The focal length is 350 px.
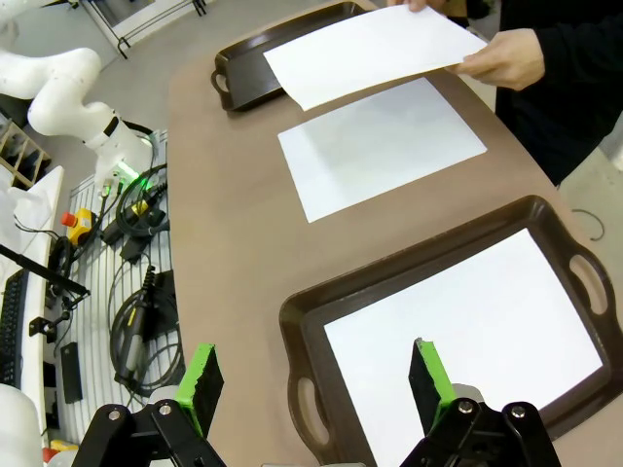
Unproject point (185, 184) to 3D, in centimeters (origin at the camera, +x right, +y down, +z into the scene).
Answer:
(-24.4, -11.8, 63.9)

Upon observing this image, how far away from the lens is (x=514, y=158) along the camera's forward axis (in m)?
0.476

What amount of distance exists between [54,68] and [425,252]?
89.6 cm

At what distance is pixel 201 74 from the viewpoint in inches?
32.51

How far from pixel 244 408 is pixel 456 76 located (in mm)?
671

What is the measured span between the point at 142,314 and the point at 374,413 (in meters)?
0.518

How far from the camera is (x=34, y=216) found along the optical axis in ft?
3.011

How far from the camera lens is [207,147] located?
66.9 centimetres

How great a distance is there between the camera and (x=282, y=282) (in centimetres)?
49.2

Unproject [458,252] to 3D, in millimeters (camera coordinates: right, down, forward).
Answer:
(192, 8, 436)

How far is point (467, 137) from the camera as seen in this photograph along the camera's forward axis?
0.516 m

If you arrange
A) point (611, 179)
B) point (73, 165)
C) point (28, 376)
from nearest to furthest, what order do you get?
1. point (28, 376)
2. point (611, 179)
3. point (73, 165)

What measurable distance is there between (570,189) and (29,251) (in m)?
2.162

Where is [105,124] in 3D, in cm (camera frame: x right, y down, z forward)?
(-52.7, -31.1, 75.1)

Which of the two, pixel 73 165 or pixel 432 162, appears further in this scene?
pixel 73 165

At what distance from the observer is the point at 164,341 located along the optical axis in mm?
669

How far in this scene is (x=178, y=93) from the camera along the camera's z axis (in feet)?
2.667

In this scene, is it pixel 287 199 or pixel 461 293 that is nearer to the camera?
pixel 461 293

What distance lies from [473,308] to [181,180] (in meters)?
0.557

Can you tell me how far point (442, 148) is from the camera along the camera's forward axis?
519 millimetres

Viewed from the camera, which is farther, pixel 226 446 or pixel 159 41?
pixel 159 41

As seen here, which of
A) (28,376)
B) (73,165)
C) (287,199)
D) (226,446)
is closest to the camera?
(226,446)

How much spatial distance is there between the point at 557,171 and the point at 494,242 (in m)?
0.438
